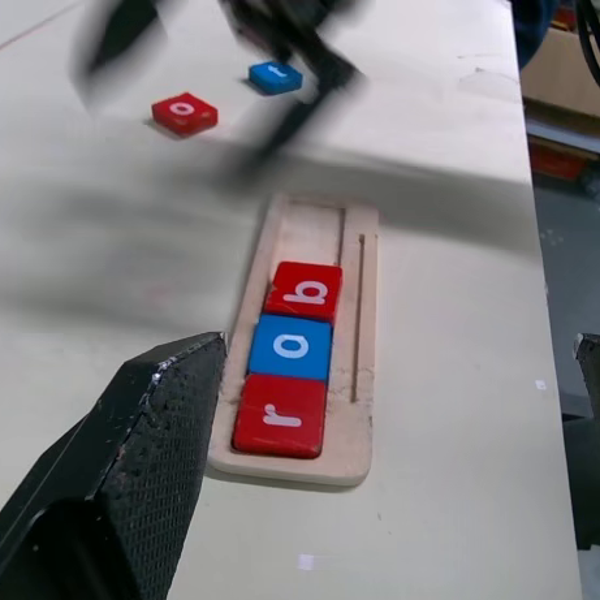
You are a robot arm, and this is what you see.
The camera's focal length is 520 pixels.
| estimated width of the wooden tray at (x=331, y=234) (cm) | 6.2 |
| the loose red block at (x=185, y=115)_width (cm) | 3.5 |
| real distance the loose blue block at (x=275, y=78) to the wooden tray at (x=331, y=234) (cm) | 16.9 |
| closer to viewer the loose blue block at (x=275, y=78) vs the wooden tray at (x=331, y=234) | wooden tray |
